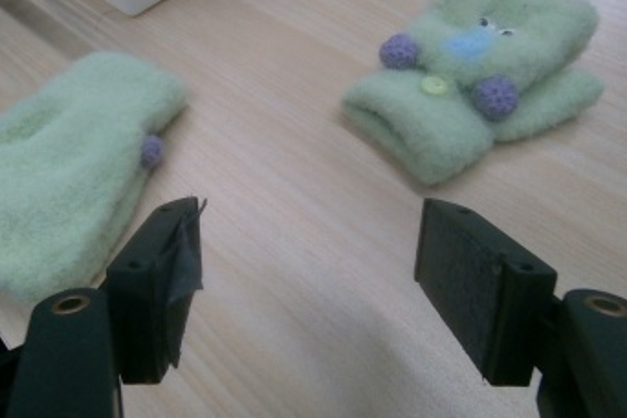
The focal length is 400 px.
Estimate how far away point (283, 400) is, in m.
0.12
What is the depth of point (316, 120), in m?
0.18
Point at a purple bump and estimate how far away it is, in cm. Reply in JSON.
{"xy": [398, 54], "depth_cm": 16.9}
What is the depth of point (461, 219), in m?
0.08
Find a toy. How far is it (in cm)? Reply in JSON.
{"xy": [473, 87], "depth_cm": 15.8}
